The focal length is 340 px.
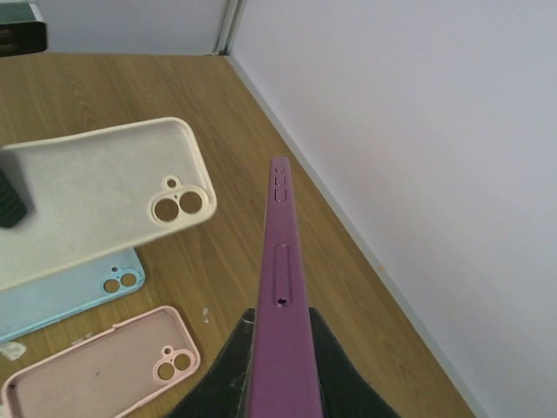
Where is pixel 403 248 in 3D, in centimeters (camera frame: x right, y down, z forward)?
(18.3, 5.7, 50.3)

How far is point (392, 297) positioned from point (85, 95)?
0.53 meters

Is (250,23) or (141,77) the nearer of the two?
(141,77)

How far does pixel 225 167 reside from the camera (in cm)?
51.6

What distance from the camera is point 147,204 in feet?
0.75

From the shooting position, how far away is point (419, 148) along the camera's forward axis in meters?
0.44

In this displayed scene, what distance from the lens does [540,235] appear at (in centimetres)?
36.0

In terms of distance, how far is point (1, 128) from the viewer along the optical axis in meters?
0.41

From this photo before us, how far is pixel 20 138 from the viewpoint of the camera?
0.41m

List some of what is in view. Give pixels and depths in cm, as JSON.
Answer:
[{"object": "purple phone", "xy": [280, 279], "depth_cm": 8.3}]

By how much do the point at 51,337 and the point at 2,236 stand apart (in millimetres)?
158

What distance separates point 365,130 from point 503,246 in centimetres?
23.5

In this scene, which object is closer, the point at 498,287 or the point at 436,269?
the point at 498,287

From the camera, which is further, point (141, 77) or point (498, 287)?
point (141, 77)

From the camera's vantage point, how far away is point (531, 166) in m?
0.35

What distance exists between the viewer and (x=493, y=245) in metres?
0.40

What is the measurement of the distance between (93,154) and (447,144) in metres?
0.38

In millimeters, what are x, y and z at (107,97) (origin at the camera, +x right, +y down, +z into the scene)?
(-257, -167, 504)
